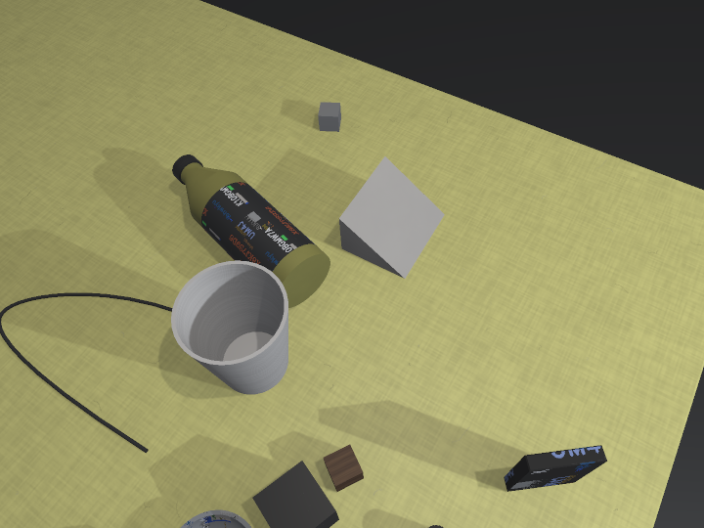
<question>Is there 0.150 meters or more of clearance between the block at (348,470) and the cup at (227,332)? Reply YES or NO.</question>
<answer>NO.</answer>
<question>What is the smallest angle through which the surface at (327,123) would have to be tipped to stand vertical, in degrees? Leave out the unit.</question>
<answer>0</answer>
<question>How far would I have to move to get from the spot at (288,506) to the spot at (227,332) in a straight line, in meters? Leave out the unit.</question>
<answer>0.165</answer>
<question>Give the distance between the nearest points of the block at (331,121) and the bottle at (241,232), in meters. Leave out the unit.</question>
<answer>0.129</answer>
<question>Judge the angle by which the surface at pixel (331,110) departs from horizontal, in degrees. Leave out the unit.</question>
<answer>1</answer>
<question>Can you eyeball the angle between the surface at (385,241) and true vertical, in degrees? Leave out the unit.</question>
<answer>55</answer>
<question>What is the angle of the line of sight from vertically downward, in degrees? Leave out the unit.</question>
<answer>32</answer>
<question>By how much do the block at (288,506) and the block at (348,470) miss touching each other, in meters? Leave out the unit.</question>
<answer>0.010</answer>
